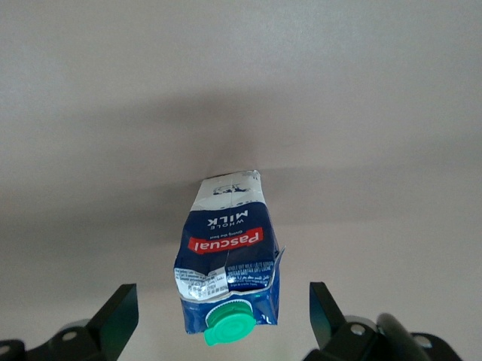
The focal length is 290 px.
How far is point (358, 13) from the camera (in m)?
0.299
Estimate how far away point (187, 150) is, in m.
0.355
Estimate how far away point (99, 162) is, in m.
0.361
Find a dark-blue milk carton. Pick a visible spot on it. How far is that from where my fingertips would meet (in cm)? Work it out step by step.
Where the fingertips would meet: pixel (223, 287), depth ~ 16.4 cm
Dark-blue milk carton: pixel (227, 266), depth ~ 18.1 cm
Ahead = object depth - fingertip depth = 18.1 - 16.4 = 1.7 cm
Right of the fingertips ~ 0.1 cm
Down from the fingertips ~ -0.7 cm
Straight-line distance = sqrt(ahead**2 + right**2 + down**2) = sqrt(1.7**2 + 0.1**2 + (-0.7)**2) = 1.8 cm
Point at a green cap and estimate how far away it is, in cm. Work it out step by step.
Position in the image: (231, 321)
Edge pixels: (205, 331), (252, 315)
Size in pixels = sqrt((252 - 205)**2 + (331 - 315)**2) = 50 px
True size ~ 3.2 cm
Distance from the camera = focal length * true size / size in pixels = 290 * 3.2 / 50 = 18.6 cm
